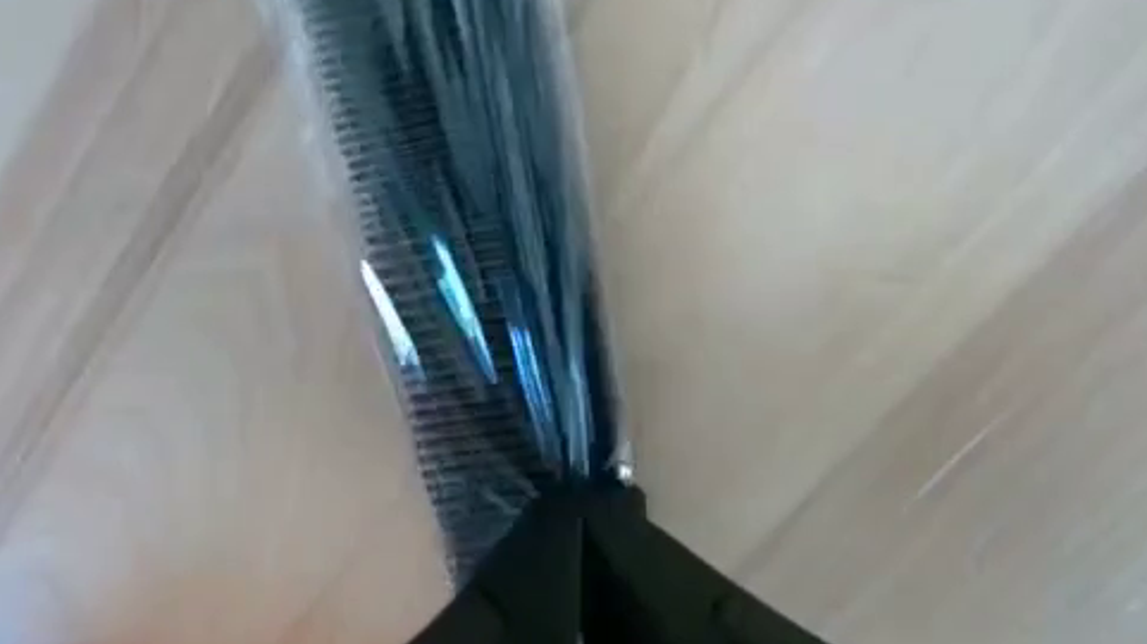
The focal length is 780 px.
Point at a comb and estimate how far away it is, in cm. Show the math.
Location: (430, 36)
Opposite edges: (364, 277), (587, 218)
Apparent size = √((587 − 364)² + (277 − 218)²) = 231 px
Real size ≈ 3.1 cm
Depth = focal length × real size / apparent size = 780 × 3.1 / 231 = 10.5 cm
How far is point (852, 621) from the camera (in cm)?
11.9
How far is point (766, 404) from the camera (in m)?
0.109
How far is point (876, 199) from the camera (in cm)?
10.0
